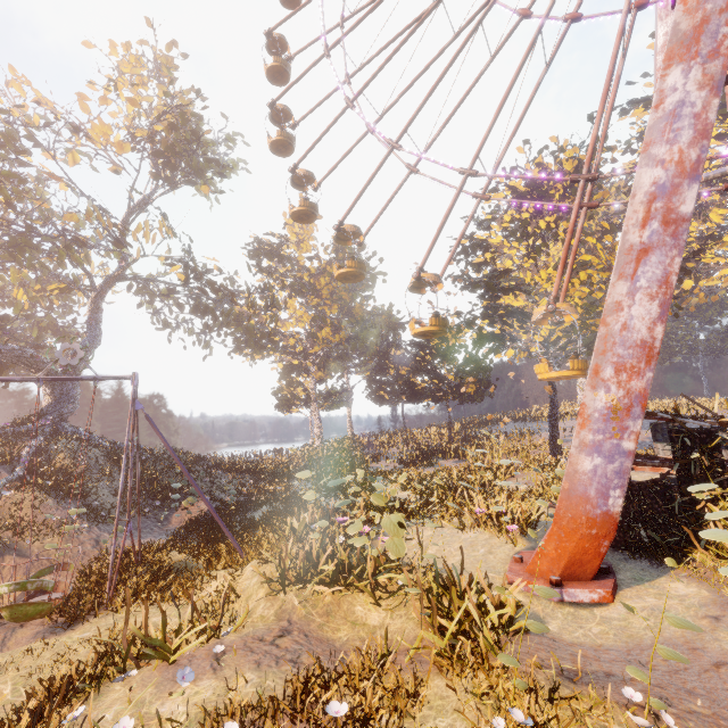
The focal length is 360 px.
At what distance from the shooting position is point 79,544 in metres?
14.6

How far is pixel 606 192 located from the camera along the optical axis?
2248 cm

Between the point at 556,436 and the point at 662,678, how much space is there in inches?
810

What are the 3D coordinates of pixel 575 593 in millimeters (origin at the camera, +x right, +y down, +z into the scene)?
(4563, 4956, 7871)

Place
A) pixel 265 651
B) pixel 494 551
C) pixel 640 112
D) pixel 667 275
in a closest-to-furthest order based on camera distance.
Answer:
pixel 265 651 < pixel 667 275 < pixel 494 551 < pixel 640 112

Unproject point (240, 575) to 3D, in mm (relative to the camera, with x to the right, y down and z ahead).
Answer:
(-3388, 5792, 9992)

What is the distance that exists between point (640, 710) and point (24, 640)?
12316mm

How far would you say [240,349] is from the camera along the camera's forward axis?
44531 millimetres

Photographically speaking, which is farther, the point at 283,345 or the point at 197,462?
the point at 283,345

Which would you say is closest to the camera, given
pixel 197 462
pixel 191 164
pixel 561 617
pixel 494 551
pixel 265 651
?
pixel 265 651

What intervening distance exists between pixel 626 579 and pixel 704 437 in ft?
13.7

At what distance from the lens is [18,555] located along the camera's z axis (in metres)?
13.2

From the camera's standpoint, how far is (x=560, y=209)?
23.5 m

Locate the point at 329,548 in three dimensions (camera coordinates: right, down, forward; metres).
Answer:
(-0.80, 4.29, 8.45)

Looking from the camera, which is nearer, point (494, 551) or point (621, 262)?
point (621, 262)

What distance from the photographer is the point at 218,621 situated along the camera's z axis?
6676 mm

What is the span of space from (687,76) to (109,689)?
56.0 feet

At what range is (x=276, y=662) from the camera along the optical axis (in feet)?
19.1

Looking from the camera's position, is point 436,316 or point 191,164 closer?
point 436,316

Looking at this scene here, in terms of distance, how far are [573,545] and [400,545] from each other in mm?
4199

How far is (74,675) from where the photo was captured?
568 centimetres

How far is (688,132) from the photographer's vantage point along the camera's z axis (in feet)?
28.6

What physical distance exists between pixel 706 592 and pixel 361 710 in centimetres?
785
